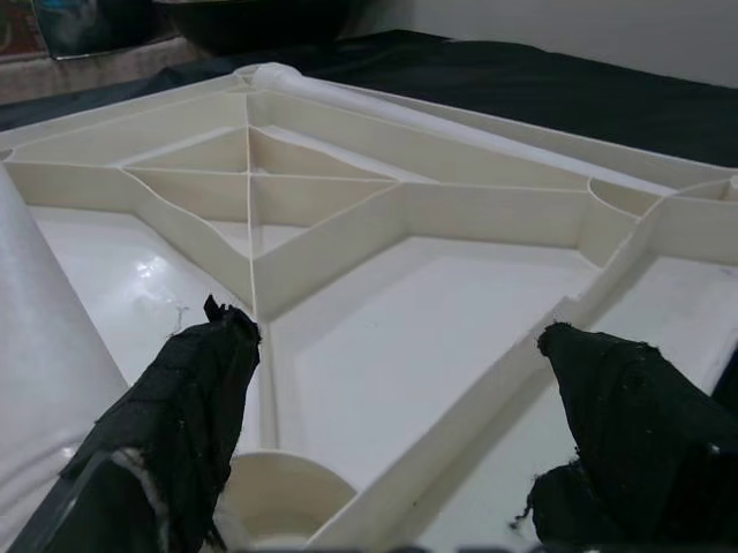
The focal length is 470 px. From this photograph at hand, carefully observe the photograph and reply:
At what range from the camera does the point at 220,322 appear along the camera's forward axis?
0.310ft

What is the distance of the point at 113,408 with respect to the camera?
6.8 cm

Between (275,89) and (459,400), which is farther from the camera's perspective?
(275,89)

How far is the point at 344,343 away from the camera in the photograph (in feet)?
0.67

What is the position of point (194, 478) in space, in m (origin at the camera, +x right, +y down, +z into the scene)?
(-0.027, 0.030, 0.071)

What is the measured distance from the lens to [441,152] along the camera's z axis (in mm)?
330

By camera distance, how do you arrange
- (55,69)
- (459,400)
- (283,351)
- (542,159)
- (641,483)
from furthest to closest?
1. (55,69)
2. (542,159)
3. (283,351)
4. (459,400)
5. (641,483)

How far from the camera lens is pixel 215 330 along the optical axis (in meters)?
0.09

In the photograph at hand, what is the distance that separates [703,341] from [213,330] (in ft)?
0.60

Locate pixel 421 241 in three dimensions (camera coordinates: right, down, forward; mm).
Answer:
(26, -21, 263)

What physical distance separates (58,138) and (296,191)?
230 millimetres

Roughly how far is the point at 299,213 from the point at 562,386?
0.699 ft

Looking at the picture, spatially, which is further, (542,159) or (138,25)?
(138,25)

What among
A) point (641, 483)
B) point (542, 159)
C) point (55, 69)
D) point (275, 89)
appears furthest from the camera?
point (55, 69)

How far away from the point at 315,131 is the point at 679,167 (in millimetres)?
280

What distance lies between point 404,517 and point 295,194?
19.8 centimetres

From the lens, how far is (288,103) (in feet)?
1.44

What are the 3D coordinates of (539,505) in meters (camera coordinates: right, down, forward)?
(0.032, 0.044, 0.092)

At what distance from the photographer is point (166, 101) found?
17.15 inches

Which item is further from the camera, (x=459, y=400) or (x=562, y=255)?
(x=562, y=255)

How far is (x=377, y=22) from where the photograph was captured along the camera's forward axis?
0.86m

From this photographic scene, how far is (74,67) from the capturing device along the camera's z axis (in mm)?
839

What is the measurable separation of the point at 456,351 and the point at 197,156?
0.828 feet
